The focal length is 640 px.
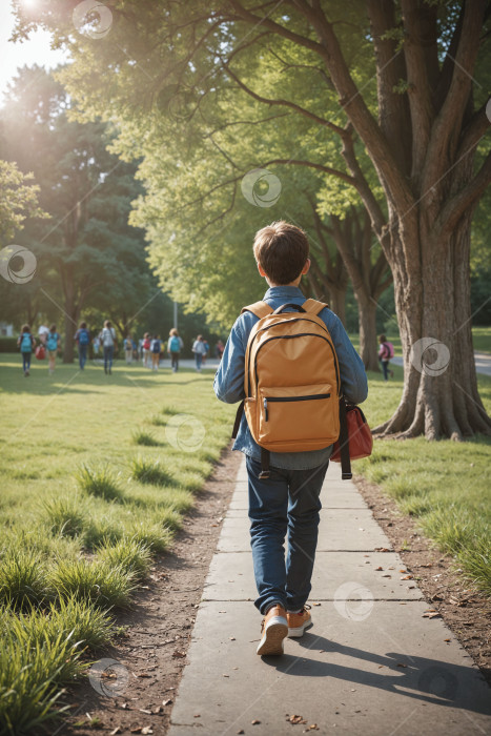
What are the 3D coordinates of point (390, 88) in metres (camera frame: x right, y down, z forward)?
(2.00, -3.85, 8.88)

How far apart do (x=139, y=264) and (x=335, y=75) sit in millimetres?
33250

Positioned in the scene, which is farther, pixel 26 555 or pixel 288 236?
pixel 26 555

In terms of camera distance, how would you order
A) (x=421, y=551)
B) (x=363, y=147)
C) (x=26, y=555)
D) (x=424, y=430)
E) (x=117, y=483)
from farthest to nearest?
(x=363, y=147)
(x=424, y=430)
(x=117, y=483)
(x=421, y=551)
(x=26, y=555)

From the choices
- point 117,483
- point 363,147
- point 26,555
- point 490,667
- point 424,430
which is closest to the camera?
point 490,667

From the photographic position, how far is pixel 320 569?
13.6ft

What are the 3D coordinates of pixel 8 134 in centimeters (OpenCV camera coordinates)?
(-1318, -1303, 3588)

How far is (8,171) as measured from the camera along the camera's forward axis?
1550 centimetres

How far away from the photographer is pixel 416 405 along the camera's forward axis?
28.7 ft

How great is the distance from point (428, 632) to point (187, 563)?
1869 millimetres

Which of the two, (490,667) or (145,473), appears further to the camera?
(145,473)

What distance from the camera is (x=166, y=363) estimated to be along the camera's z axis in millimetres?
43469

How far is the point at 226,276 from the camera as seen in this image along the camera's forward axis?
27.8 metres

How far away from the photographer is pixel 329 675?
9.11 feet

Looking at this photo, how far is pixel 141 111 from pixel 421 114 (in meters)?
4.34

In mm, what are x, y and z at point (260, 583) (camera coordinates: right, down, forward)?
(70, 1021, 3059)

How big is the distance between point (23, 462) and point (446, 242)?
6.01 metres

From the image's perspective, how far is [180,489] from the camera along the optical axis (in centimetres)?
639

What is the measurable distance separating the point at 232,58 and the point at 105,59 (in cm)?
248

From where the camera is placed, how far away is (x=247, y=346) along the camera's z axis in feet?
9.96

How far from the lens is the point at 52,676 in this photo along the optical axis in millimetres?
2451

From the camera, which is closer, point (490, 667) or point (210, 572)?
point (490, 667)

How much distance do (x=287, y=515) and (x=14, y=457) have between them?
5637 millimetres
